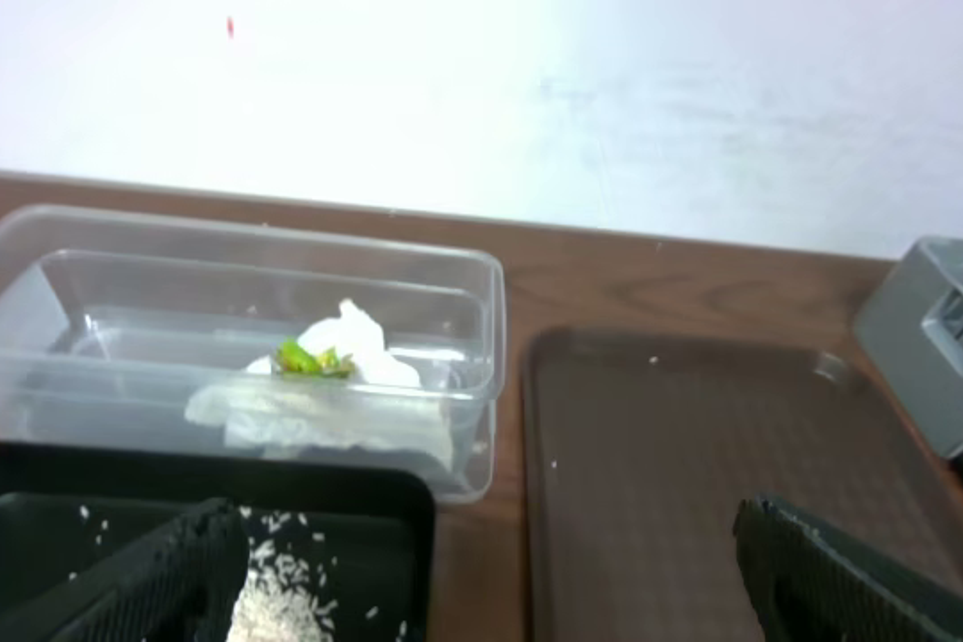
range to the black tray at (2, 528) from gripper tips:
369 millimetres
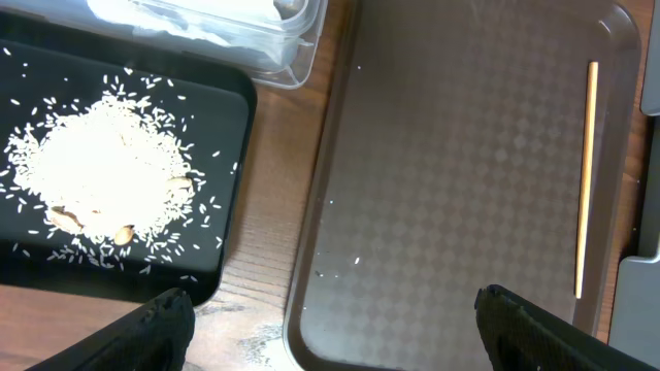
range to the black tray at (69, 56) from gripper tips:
311 millimetres
